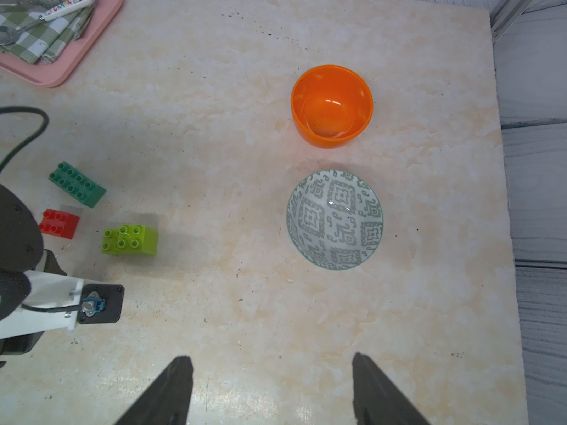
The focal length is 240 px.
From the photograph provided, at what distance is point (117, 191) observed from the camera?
332 mm

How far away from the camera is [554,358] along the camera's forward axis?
306mm

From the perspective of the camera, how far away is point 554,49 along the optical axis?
383 mm

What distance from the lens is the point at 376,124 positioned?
0.376 meters

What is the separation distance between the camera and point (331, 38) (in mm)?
412

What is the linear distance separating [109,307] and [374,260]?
304mm

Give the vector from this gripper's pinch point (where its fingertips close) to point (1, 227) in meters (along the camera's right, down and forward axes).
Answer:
(-0.147, -0.048, 0.028)

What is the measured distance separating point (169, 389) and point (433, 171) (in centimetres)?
40.1

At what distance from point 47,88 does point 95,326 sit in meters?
0.351

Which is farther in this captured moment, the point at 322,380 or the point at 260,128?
the point at 260,128

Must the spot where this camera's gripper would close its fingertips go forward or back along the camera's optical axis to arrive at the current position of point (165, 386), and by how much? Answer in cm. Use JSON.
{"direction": "back", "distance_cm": 2.3}

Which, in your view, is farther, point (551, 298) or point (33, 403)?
point (551, 298)

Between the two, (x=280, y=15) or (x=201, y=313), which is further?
(x=280, y=15)

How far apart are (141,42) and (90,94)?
0.114m

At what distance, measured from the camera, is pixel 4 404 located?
0.262 meters

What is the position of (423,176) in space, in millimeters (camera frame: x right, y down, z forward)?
(203, -48, 359)

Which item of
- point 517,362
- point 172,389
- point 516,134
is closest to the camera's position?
point 172,389

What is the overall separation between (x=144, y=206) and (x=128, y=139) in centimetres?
10.3

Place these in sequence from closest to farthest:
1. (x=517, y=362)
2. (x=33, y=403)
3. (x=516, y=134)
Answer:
(x=33, y=403)
(x=517, y=362)
(x=516, y=134)

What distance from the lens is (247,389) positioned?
280 millimetres

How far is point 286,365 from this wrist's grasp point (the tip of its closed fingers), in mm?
231

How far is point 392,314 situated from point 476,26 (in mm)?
470

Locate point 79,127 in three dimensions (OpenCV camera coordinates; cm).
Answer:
(-30.7, -11.9, 35.3)

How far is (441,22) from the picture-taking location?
431 millimetres

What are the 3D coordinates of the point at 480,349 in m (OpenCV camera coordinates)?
(0.250, 0.163, 0.305)

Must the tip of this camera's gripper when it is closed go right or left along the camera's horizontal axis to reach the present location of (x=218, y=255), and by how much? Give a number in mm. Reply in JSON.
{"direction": "left", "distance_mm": 86}

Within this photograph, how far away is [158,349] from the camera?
0.937 ft
